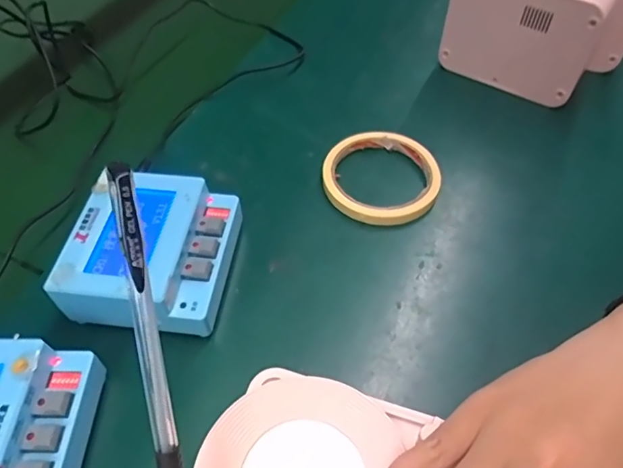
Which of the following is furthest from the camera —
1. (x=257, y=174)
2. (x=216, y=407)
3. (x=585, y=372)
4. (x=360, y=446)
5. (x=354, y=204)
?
(x=257, y=174)

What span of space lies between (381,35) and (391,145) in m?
0.178

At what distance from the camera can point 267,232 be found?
0.381 metres

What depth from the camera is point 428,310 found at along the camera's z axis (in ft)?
1.108

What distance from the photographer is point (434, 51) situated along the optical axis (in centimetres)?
51.2

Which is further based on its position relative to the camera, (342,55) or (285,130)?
(342,55)

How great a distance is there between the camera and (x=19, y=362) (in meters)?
0.269

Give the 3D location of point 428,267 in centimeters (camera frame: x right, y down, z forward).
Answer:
(8.3, 2.4, 35.9)

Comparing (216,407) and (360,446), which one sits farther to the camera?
(216,407)

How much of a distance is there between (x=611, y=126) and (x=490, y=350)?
0.311 m

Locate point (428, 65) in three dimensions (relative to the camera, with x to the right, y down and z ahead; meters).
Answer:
(0.117, -0.169, 0.505)

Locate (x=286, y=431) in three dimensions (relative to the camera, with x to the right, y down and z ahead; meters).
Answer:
(-0.012, 0.097, 0.246)

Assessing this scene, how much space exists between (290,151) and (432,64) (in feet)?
0.604

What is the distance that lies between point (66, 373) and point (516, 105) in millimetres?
434

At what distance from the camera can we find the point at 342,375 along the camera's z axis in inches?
12.40

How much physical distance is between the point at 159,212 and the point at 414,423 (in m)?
0.208

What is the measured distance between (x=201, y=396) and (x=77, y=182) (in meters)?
0.239

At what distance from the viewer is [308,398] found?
0.836 feet

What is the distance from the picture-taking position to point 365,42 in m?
0.536

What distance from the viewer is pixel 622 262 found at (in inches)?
15.56

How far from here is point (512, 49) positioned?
0.440 meters

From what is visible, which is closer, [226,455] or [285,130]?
[226,455]

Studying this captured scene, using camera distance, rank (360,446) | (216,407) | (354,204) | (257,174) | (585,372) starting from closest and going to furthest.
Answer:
(585,372)
(360,446)
(216,407)
(354,204)
(257,174)
